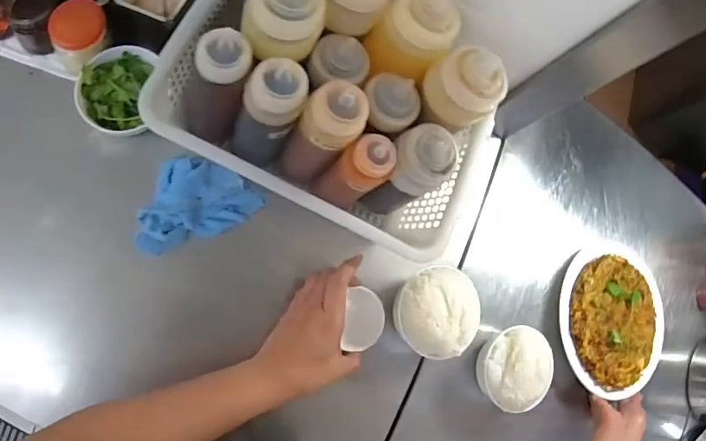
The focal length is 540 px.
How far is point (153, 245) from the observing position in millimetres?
550

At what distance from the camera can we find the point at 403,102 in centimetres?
49.8

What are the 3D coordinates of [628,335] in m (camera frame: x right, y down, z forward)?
(0.420, 0.157, 0.713)

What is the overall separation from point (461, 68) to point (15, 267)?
52.7 cm

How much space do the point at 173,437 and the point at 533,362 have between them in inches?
16.68

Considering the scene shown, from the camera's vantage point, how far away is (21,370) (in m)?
0.506

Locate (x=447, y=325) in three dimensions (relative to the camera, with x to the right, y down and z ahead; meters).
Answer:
(0.105, 0.113, 0.574)

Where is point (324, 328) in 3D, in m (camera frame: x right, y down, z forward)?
(-0.028, 0.107, 0.522)

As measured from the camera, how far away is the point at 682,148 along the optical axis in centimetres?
187.4

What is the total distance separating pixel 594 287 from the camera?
70.9 centimetres

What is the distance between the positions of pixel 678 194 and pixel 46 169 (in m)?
1.001

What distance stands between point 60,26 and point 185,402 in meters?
0.414

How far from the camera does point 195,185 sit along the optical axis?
0.555 m

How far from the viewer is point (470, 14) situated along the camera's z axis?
55.0cm

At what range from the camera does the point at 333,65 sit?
19.27 inches

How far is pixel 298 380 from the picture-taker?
19.62 inches
